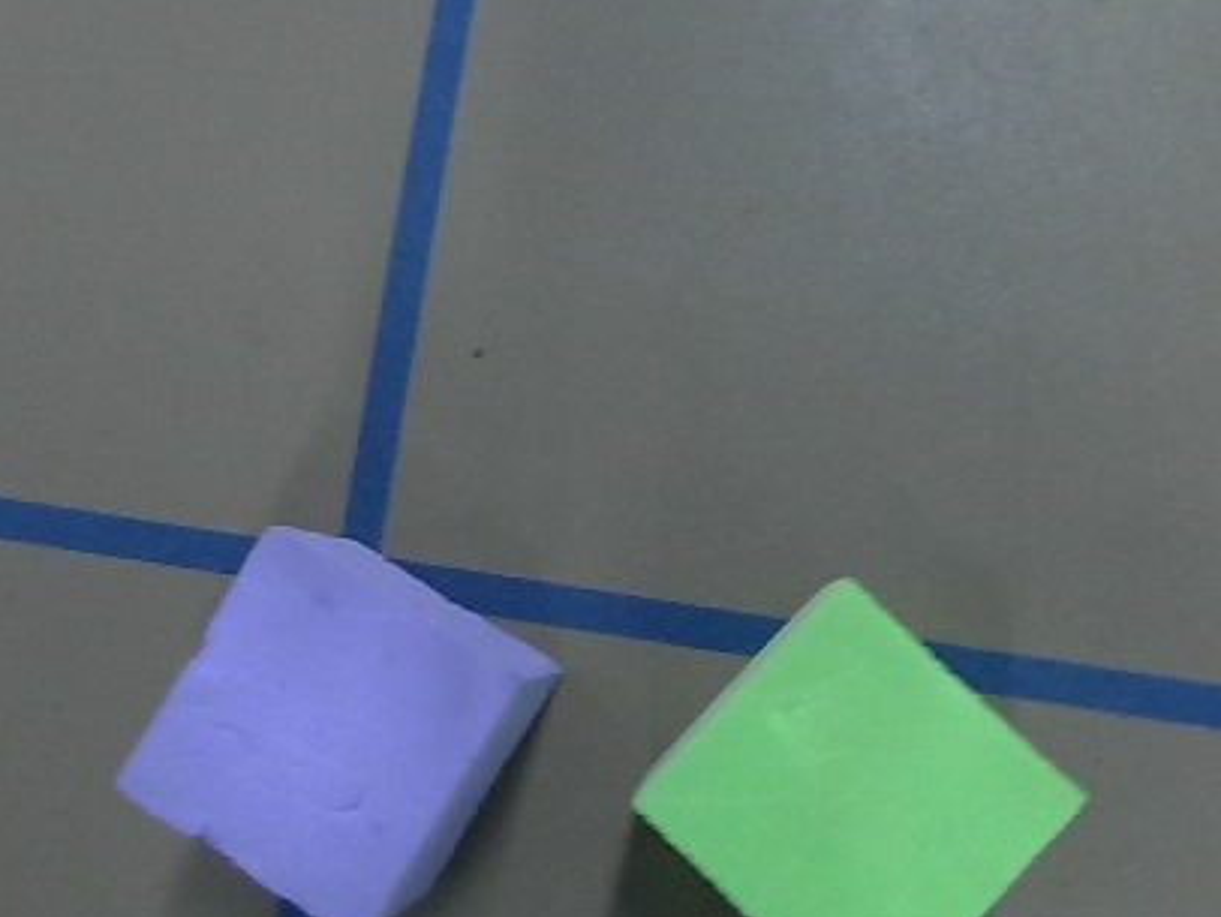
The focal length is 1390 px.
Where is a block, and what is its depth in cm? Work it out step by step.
Location: (341, 720)
Opposite edges: (249, 873), (422, 585)
Size in pixels = sqrt((422 - 249)**2 + (873 - 585)**2) = 336 px
Real size ~ 5.9 cm
Depth = focal length * real size / size in pixels = 1390 * 5.9 / 336 = 24.4 cm
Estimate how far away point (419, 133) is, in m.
0.311
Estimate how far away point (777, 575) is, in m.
0.298
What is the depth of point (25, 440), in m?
0.315
